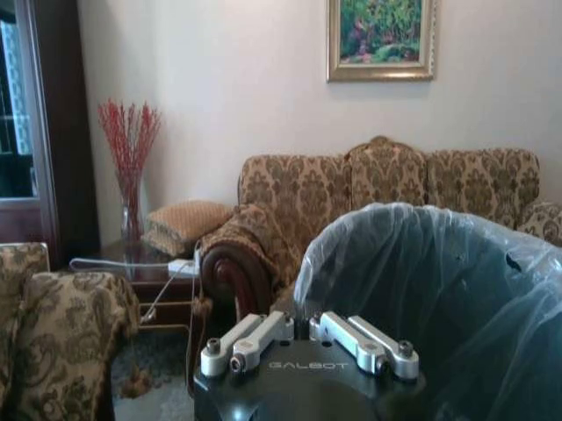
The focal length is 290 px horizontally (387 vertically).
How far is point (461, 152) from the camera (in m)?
1.96
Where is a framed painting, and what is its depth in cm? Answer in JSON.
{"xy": [381, 39], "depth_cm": 210.8}
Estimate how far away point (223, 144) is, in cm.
218.1
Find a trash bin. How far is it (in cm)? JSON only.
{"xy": [461, 285], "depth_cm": 27.0}
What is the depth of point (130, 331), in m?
1.00
